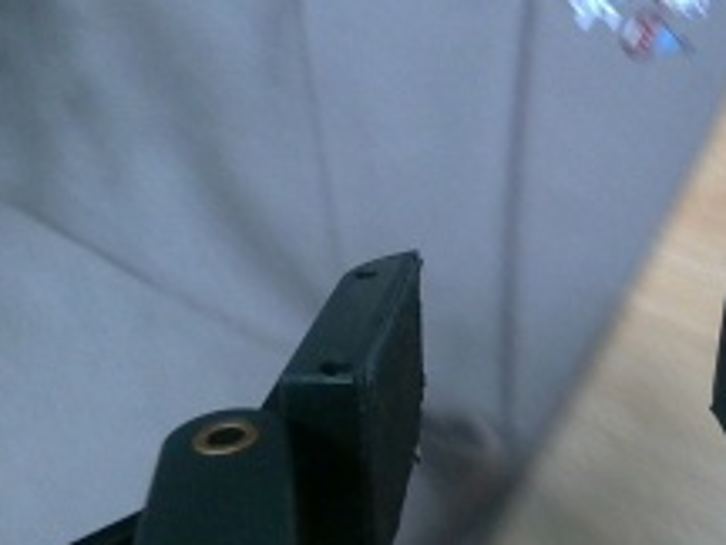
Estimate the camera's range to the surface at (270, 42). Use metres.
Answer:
roughly 0.218 metres
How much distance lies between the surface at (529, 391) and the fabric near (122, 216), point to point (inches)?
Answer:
roughly 4.1 inches
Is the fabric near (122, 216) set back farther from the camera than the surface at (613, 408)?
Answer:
yes
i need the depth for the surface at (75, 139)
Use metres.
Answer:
roughly 0.202 metres
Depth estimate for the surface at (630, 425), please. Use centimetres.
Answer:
roughly 13.8 centimetres
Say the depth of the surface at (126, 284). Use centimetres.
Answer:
roughly 17.5 centimetres
